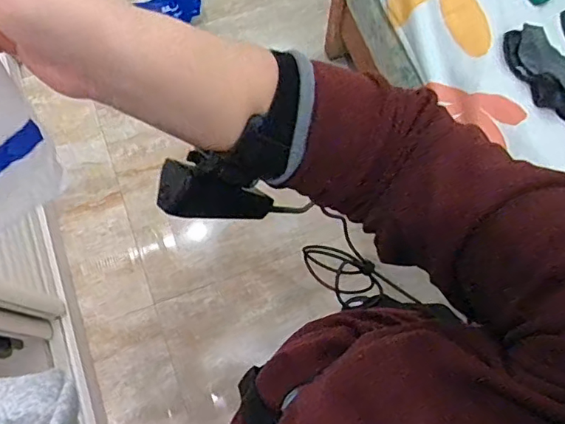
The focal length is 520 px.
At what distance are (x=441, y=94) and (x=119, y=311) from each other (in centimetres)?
97.7

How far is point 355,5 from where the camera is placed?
3.987 ft

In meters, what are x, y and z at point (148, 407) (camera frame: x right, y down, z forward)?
(-0.339, 0.495, 1.304)

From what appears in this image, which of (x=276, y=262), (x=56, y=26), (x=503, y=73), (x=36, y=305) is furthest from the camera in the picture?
(x=276, y=262)

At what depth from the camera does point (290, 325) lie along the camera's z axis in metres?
1.348

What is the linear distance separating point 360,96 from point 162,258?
1.231 meters

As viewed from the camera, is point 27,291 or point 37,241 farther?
point 37,241

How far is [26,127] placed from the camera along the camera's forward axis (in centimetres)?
25.4

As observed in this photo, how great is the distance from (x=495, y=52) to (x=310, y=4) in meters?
0.977

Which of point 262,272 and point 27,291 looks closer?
point 27,291

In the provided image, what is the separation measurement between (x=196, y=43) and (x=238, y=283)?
1208mm

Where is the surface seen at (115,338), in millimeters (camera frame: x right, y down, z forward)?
(-442, 335, 1360)

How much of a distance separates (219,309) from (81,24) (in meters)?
1.222

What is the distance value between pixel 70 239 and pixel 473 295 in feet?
4.430

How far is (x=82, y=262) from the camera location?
1.420 metres

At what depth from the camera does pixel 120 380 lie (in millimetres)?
1323

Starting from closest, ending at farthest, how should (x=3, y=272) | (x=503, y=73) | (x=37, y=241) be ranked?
1. (x=503, y=73)
2. (x=3, y=272)
3. (x=37, y=241)

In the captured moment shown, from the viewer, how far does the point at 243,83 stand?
0.856ft

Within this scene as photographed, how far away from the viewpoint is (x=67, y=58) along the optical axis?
229mm

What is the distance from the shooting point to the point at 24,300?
43.09 inches

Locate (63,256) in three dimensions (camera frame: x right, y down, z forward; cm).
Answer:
(-60.4, 12.3, 141.8)

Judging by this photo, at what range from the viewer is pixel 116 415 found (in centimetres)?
130.5

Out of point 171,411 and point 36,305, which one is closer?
point 36,305
